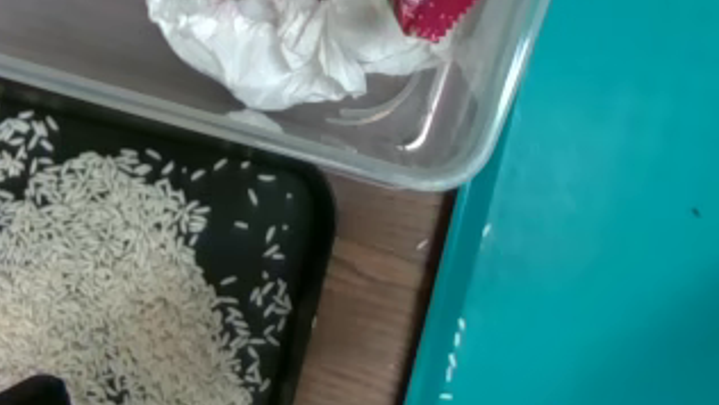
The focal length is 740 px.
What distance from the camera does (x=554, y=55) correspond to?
1.030 ft

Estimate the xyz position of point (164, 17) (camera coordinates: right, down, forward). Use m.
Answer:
(-0.076, -0.073, 0.296)

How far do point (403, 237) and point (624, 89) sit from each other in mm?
117

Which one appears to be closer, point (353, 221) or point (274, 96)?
point (274, 96)

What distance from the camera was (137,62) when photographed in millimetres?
314

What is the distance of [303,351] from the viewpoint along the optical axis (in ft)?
1.05

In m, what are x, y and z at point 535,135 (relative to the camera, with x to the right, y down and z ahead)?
(0.077, -0.029, 0.316)

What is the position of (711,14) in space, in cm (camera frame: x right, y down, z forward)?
(15.7, -8.4, 31.3)

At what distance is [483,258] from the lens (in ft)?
1.05

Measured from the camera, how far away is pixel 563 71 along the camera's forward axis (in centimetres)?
31.4

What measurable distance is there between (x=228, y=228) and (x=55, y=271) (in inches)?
2.81

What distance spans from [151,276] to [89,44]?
0.10m

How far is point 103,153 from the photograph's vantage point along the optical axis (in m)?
0.31

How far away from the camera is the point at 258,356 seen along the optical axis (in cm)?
32.0

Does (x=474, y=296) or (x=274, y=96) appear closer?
(x=274, y=96)

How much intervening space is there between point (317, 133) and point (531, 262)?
108mm

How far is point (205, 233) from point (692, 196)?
0.21 m

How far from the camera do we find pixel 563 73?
314mm

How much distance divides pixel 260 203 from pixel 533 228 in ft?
0.39

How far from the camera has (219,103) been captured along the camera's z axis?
312 mm
